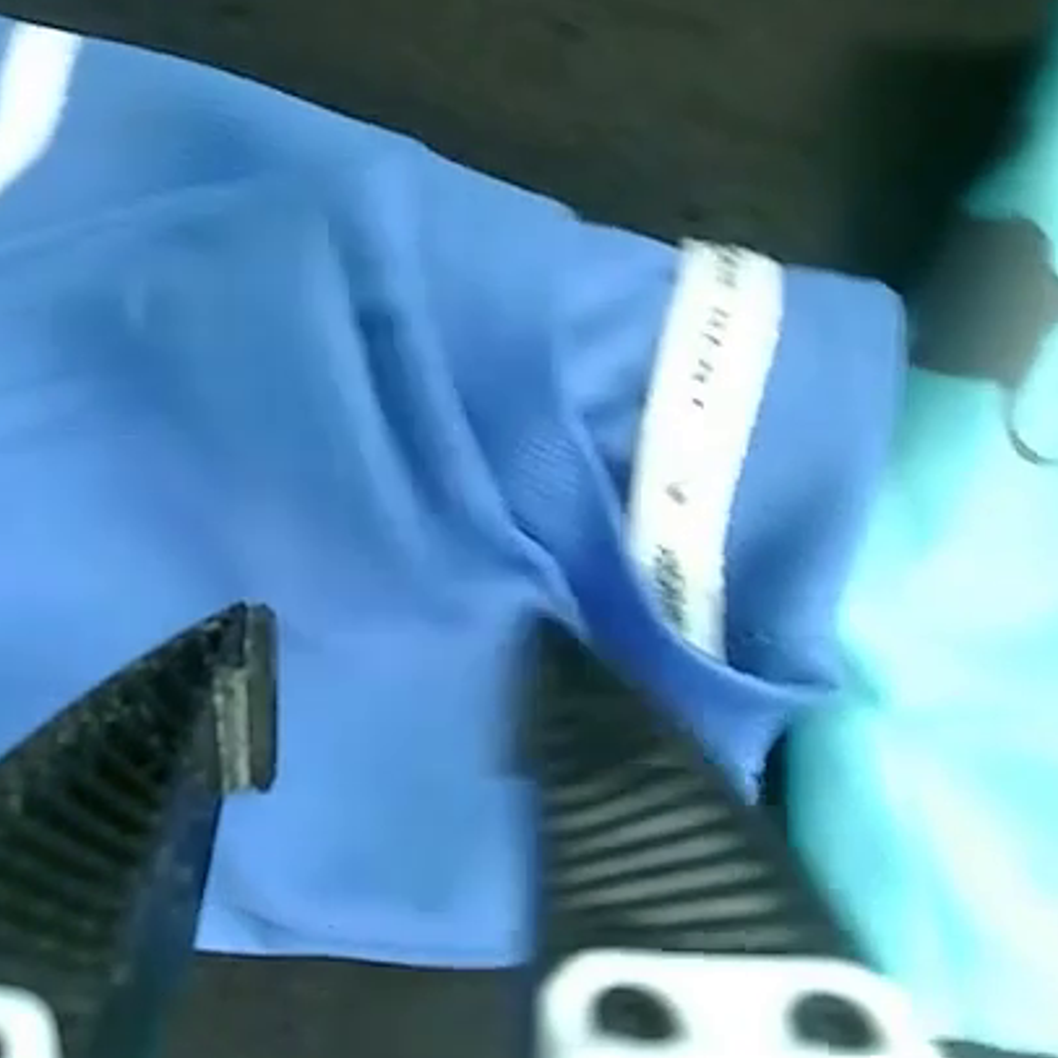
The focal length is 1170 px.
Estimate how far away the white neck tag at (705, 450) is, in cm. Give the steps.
Physical size ~ 1.4 cm
Opposite edges: (636, 439), (744, 457)
Apparent size = sqrt((744 - 636)**2 + (457 - 439)**2) = 109 px
Distance from the camera = focal length * physical size / apparent size = 1170 * 1.4 / 109 = 15.0 cm
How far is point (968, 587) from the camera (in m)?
0.161
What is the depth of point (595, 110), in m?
0.168
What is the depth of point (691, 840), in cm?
9.5
